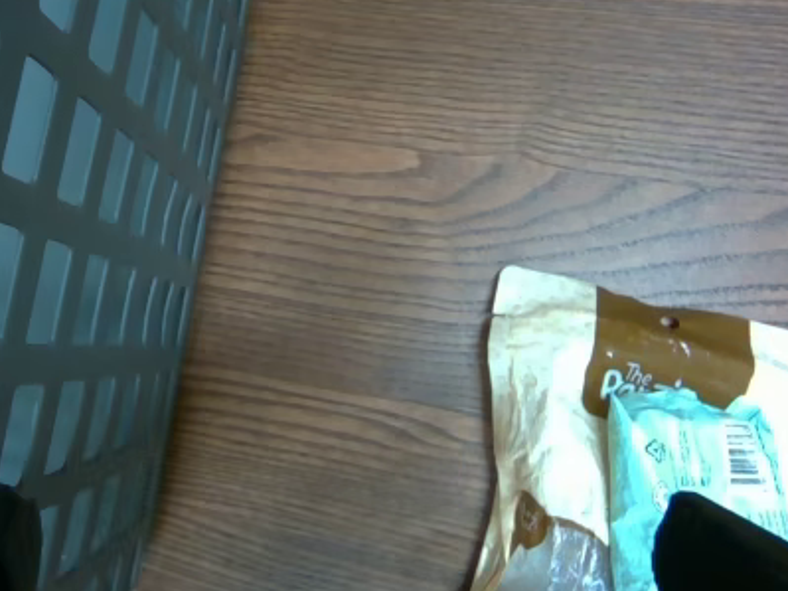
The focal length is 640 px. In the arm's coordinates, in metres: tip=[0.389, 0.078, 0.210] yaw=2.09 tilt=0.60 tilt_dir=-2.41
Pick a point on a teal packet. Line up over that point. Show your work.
Teal packet: pixel (690, 445)
Going straight down, the gripper lands at: (395, 423)
Error right in the picture ≈ 0.115 m
Error up in the picture ≈ -0.004 m
Picture right, in the arm's axes = (cos(yaw), sin(yaw)) = (cos(2.09), sin(2.09)) = (-0.496, 0.868)
Picture up, in the arm's axes = (-sin(yaw), cos(yaw)) = (-0.868, -0.496)
Move = error right · picture right + error up · picture up = 0.115 · (-0.496, 0.868) + (-0.004) · (-0.868, -0.496) = (-0.054, 0.102) m
Goal = tip + move = (0.389, 0.078) + (-0.054, 0.102) = (0.335, 0.180) m
Length of the move = √((-0.054)² + 0.102²) = 0.115 m
Lined up to begin with (within 0.02 m)? 0.115 ≥ 0.02, so no
